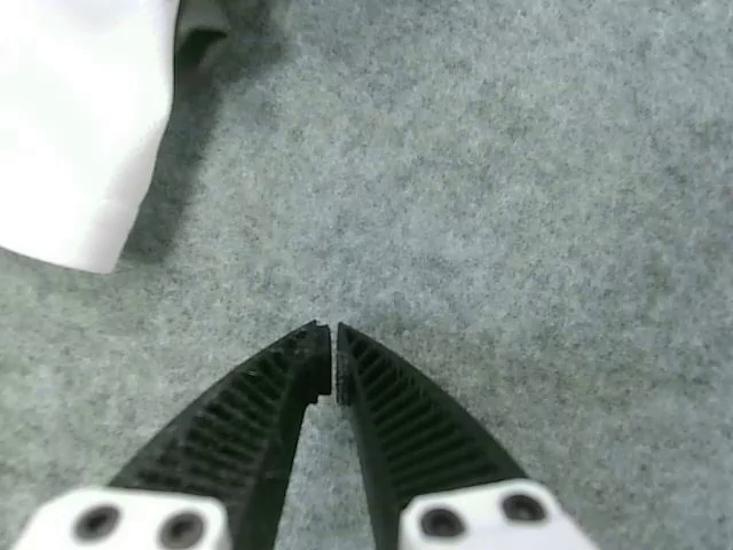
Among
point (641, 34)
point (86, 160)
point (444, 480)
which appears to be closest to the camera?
point (444, 480)

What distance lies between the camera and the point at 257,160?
140mm

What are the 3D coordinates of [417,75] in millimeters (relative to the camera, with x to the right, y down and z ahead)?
(16, -53, 142)

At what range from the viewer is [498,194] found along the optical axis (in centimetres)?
14.1

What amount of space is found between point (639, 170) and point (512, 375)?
0.066 metres

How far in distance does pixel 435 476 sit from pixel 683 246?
10.2cm

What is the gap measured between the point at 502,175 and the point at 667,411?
76mm

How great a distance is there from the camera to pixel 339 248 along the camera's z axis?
0.139m

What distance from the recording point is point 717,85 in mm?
144

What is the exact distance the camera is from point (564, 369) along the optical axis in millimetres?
139

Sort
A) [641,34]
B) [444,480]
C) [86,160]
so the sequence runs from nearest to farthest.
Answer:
[444,480] < [86,160] < [641,34]

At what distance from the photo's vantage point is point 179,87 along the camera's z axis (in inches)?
5.54

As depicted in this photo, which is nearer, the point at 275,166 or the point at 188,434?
the point at 188,434

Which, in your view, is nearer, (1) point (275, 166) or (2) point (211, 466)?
(2) point (211, 466)

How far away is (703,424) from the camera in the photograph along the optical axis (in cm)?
13.9

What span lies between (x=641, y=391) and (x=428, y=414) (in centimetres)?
7.4

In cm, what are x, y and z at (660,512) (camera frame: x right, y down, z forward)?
(7.9, 6.4, 13.7)

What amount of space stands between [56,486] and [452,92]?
0.480 feet

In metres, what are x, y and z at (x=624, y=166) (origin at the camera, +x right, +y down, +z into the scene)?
(0.072, -0.028, 0.142)

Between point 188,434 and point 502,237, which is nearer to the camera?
point 188,434

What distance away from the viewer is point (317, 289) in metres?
0.139

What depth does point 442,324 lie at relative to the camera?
0.139 meters
